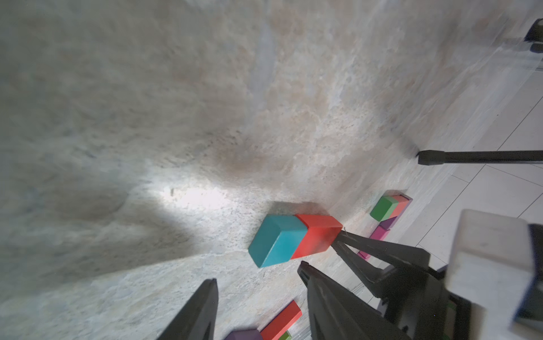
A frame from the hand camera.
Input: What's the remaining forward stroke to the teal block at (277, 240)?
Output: 2.4 cm.
